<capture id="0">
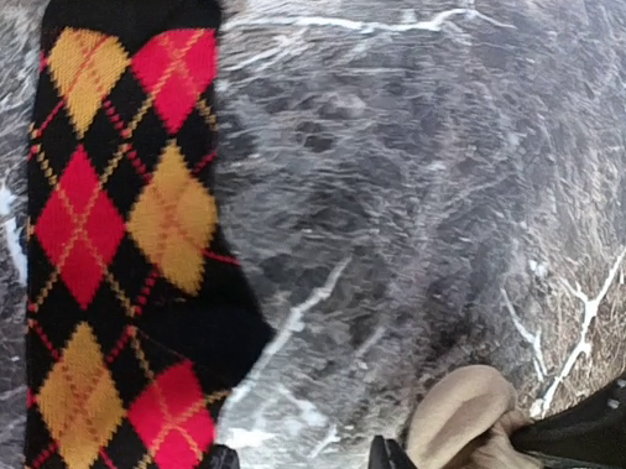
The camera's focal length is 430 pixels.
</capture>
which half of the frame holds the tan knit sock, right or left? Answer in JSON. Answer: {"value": "right"}
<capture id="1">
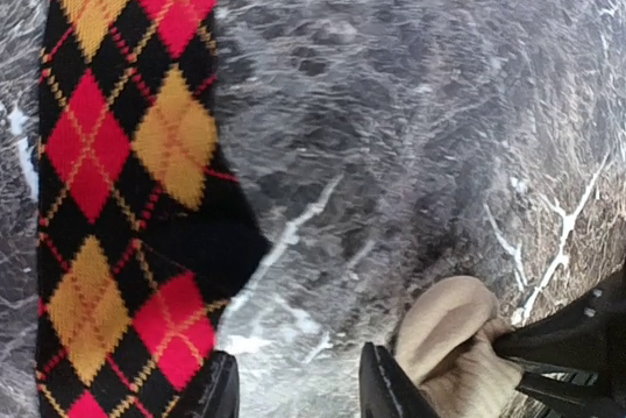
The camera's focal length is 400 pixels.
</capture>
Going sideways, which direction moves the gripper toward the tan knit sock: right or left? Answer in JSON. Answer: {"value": "right"}
